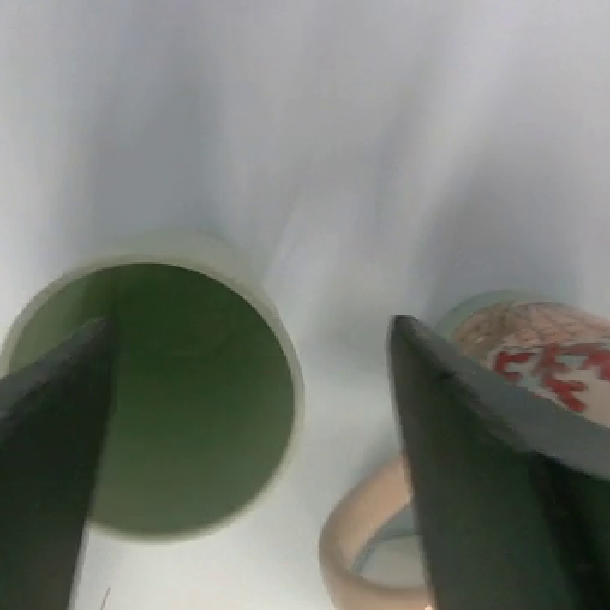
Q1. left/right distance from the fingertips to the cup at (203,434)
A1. left: 1.6 cm

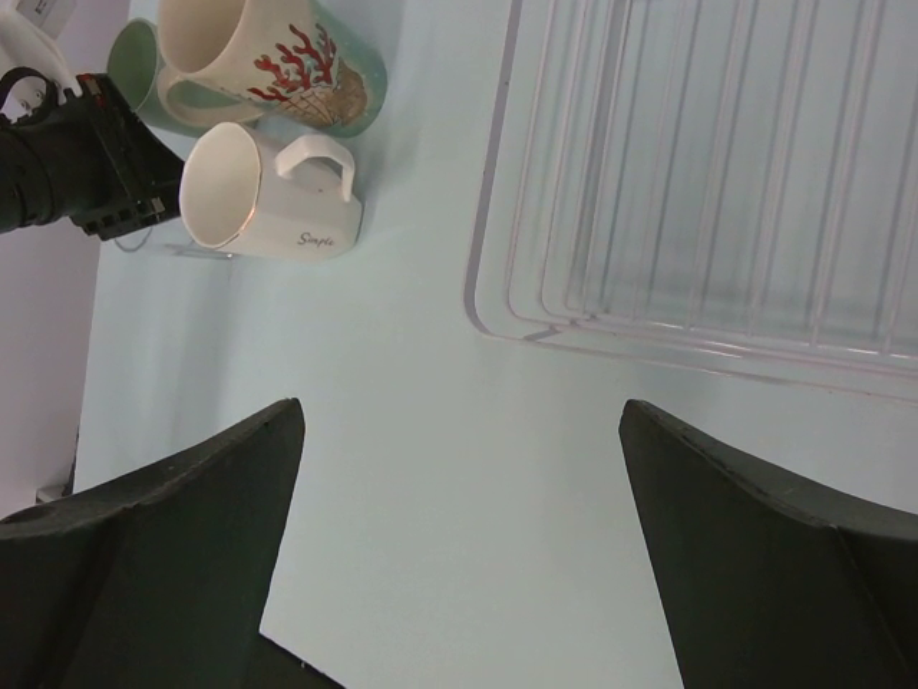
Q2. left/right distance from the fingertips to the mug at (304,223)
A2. left: 11.0 cm

